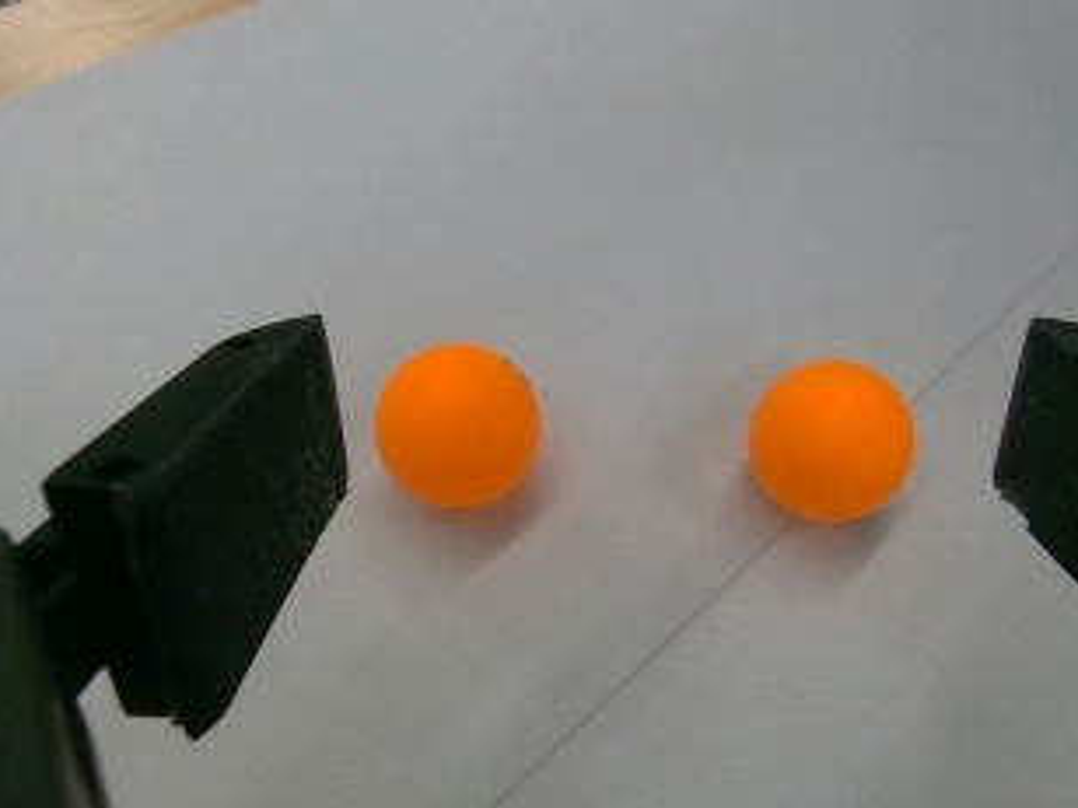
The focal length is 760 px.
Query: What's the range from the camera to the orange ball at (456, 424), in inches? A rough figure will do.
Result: The camera is 7 inches from the orange ball at (456, 424).
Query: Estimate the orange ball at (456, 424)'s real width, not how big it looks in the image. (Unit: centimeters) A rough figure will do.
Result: I'd estimate 4 centimeters.
